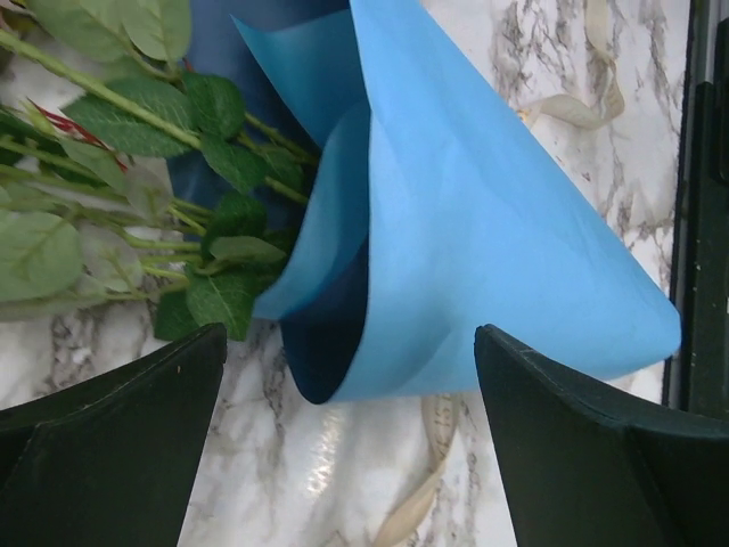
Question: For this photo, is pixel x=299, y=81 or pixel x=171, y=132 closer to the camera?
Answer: Pixel x=171, y=132

